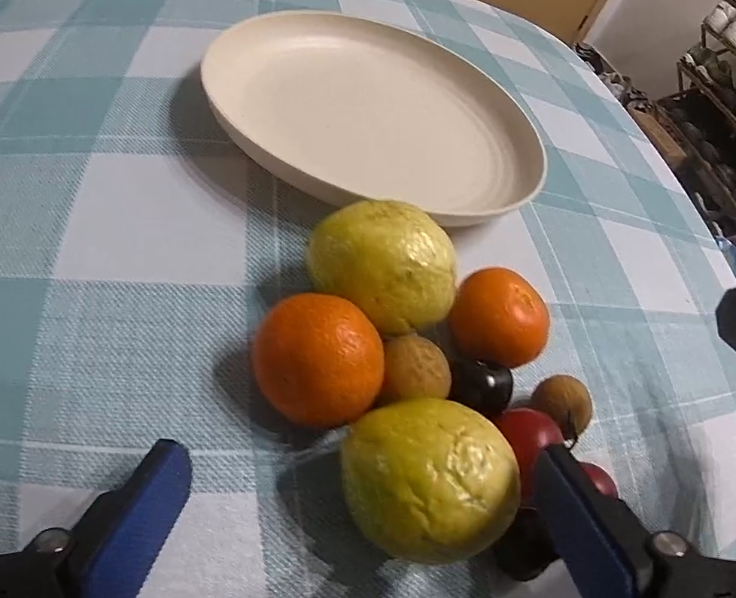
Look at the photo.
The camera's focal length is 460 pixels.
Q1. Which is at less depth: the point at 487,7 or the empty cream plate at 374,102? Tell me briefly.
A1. The empty cream plate at 374,102 is closer.

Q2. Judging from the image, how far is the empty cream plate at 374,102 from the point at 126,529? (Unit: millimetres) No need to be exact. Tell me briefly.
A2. roughly 259mm

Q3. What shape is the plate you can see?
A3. It is round, with a low raised rim.

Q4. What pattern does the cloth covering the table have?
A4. Teal and white checks

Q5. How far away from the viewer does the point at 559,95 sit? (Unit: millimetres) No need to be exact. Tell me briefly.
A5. The point at 559,95 sits about 398mm away.

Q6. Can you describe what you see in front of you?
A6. My gripper is over a table with a checked cloth, where yellow, orange, brown, red and dark fruits are grouped in front of an empty cream plate.

